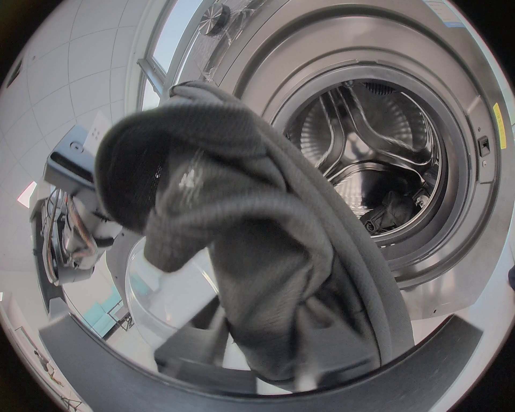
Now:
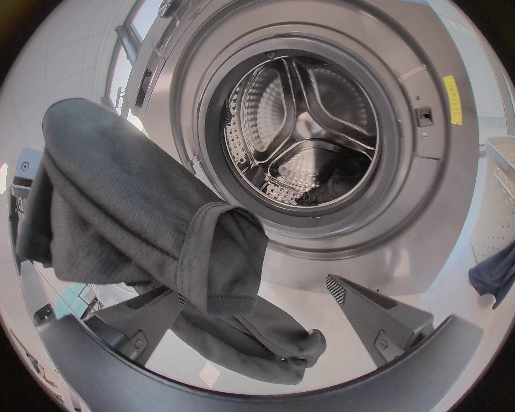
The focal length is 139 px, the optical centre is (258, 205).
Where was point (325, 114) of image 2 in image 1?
[374, 136]
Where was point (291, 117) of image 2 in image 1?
[338, 141]
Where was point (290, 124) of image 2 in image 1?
[338, 148]
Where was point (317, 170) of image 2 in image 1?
[366, 191]
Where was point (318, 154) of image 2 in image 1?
[367, 176]
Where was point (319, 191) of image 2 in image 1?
[376, 215]
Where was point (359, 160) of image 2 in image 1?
[407, 177]
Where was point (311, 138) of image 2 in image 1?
[360, 161]
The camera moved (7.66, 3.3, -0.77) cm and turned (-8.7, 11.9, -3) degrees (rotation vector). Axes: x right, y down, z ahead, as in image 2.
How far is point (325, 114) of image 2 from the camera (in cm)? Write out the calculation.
Match in image 1: (374, 136)
Lens distortion: too large to triangulate
Depth by eye ≈ 33.4 cm
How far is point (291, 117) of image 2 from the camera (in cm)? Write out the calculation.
Match in image 1: (338, 141)
Lens distortion: too large to triangulate
Depth by eye ≈ 38.3 cm
